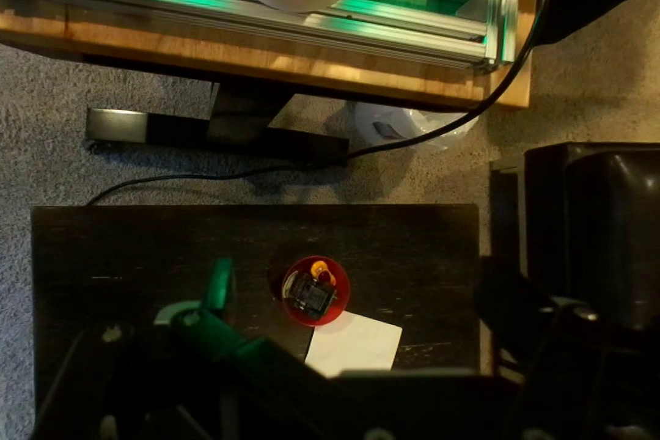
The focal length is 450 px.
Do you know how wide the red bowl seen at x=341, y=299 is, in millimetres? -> I'd estimate 123 millimetres.
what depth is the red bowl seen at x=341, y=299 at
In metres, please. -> Somewhere near 0.786 metres.
